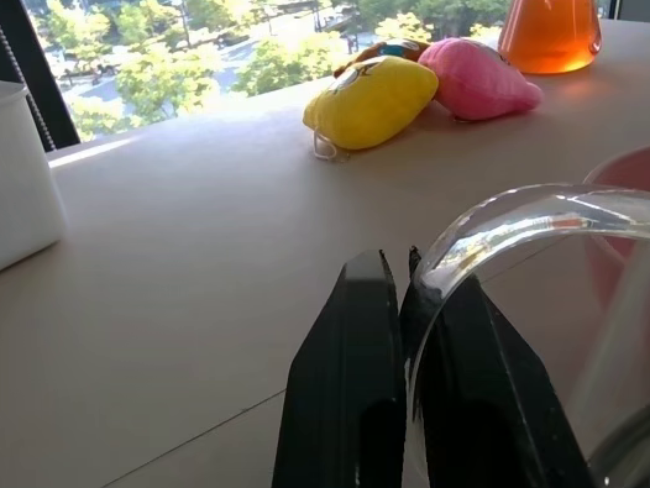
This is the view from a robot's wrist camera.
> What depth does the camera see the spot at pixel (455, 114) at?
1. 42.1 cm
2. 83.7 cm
1
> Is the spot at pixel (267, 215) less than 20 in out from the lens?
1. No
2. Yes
2
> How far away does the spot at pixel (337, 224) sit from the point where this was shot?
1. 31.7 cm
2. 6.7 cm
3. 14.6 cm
1
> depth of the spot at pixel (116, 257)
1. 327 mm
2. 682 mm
1
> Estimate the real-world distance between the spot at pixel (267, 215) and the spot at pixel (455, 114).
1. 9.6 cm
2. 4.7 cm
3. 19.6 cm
3
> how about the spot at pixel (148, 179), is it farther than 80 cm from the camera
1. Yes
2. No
2
